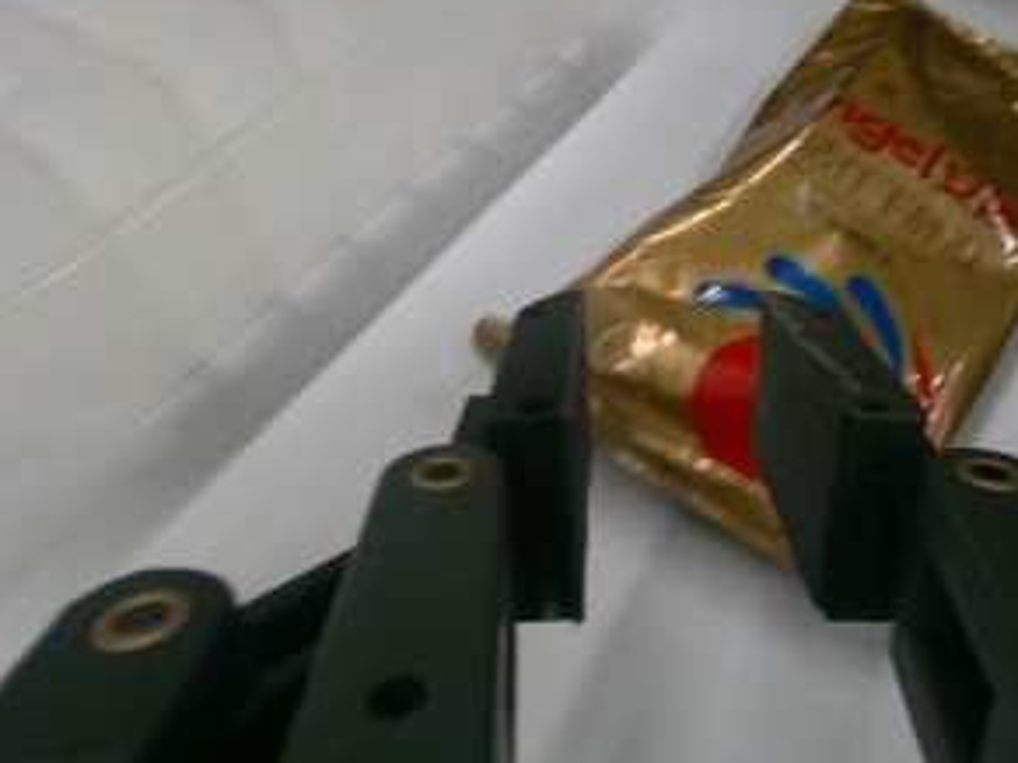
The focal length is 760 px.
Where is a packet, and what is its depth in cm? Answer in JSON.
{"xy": [883, 208], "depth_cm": 17.6}
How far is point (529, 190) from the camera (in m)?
0.215
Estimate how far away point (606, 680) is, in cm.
13.9
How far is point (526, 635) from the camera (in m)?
0.143
